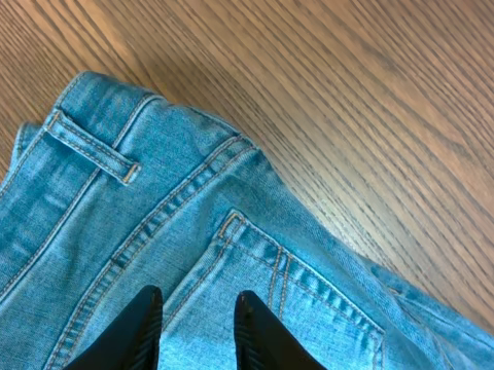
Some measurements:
how much further does the gripper need to advance to be level with the jeans near [143, 199]
Reply in plain English. Looking down the gripper's axis, the fingertips are behind the jeans near [143, 199] by 0.114 meters.
Camera view: the jeans near [143, 199] left or right of the gripper? Reply in plain English. To grasp the jeans near [143, 199], the jaws have to slide left.
